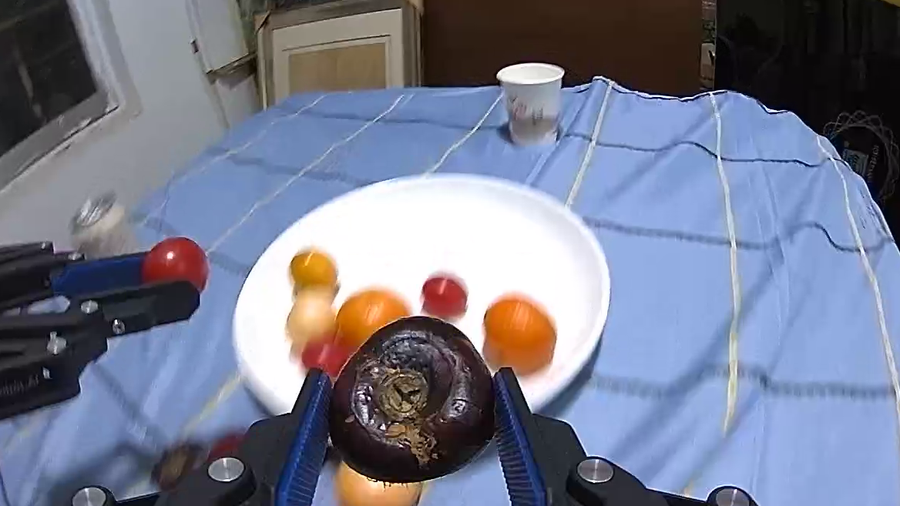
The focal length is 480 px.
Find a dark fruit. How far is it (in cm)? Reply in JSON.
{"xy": [411, 411], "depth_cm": 10.7}
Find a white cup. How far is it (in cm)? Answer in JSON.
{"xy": [532, 85], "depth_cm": 46.3}
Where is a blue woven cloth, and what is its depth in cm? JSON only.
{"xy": [780, 401], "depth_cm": 21.6}
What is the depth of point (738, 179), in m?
0.402
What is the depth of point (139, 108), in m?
1.290
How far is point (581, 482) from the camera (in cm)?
7.1
